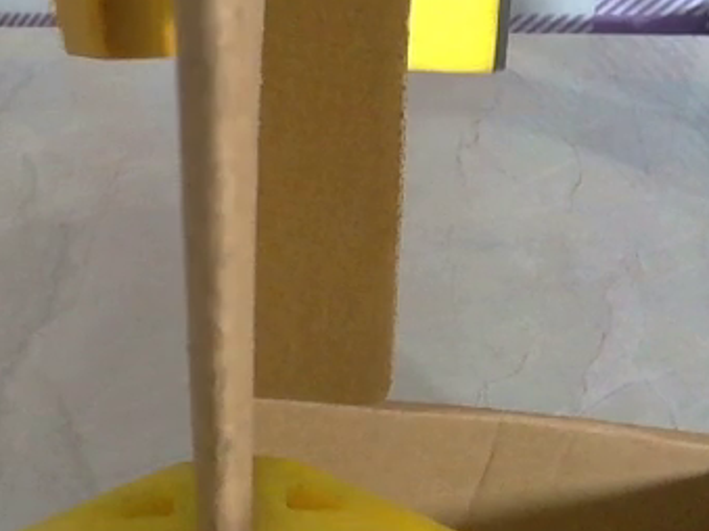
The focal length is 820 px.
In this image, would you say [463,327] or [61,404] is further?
[463,327]

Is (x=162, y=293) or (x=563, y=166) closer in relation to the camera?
(x=162, y=293)

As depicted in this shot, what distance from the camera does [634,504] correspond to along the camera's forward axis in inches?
10.01

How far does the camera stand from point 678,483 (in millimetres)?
250

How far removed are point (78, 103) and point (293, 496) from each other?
0.555 m

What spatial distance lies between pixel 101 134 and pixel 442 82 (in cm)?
24.4

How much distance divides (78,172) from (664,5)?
50.9 cm

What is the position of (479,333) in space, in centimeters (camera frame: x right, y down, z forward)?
(5.4, 2.9, 37.8)

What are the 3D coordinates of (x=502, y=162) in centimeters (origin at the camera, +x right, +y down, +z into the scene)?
(8.6, -6.2, 50.1)

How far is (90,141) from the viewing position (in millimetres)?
534

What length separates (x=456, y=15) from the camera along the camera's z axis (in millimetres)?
160

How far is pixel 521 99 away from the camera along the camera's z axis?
0.569 metres

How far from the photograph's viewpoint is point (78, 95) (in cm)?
59.7

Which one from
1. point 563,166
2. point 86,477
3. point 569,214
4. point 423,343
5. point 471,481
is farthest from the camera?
point 563,166

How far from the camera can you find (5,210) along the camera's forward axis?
46.4 cm

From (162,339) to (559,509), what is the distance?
0.191m

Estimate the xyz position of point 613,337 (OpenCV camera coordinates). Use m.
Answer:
(0.109, 0.030, 0.376)

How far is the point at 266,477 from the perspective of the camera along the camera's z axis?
0.088 meters

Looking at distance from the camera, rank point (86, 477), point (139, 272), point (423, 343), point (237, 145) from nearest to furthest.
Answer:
point (237, 145)
point (86, 477)
point (423, 343)
point (139, 272)

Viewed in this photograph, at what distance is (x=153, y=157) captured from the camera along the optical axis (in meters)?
0.512

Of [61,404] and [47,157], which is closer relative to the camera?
[61,404]

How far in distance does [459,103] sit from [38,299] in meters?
0.310

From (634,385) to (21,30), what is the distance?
61.3cm
